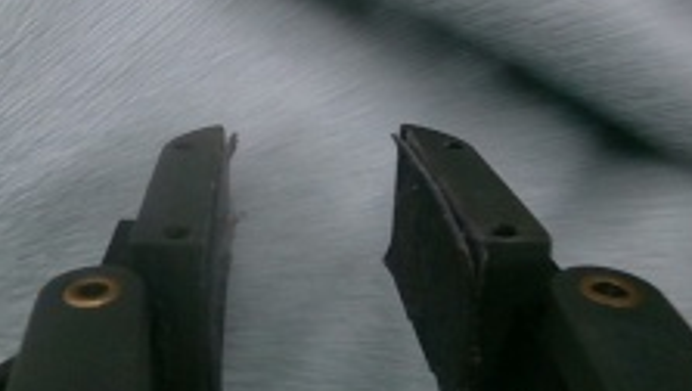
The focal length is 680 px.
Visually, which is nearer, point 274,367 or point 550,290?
point 550,290

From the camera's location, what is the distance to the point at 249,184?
0.144 meters

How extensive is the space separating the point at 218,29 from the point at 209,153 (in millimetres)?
71

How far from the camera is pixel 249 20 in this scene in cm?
16.1

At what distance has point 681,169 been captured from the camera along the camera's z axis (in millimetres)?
194

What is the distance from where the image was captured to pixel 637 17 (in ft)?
0.604

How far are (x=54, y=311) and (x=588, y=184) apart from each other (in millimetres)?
149

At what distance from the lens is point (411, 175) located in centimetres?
10.3

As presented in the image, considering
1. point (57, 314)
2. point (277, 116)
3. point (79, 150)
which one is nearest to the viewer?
point (57, 314)

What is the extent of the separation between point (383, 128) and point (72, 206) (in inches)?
3.03

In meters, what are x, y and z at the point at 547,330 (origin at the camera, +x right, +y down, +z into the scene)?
(0.021, 0.014, 0.076)

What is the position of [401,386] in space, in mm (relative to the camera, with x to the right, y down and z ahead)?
(10, 35, 129)

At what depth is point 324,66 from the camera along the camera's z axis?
0.165 m

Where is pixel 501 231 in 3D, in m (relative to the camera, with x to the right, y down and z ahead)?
(0.017, 0.004, 0.082)

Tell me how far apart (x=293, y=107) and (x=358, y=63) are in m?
0.025

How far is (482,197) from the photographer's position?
88 mm

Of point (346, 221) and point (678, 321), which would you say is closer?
point (678, 321)

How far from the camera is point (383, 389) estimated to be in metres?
0.134

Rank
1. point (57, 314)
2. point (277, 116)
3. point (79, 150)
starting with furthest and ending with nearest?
point (277, 116) → point (79, 150) → point (57, 314)

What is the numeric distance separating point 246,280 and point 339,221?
2.4 centimetres

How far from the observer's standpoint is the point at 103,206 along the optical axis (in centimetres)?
11.7

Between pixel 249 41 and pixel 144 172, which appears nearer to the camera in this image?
pixel 144 172

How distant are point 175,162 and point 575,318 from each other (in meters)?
0.053
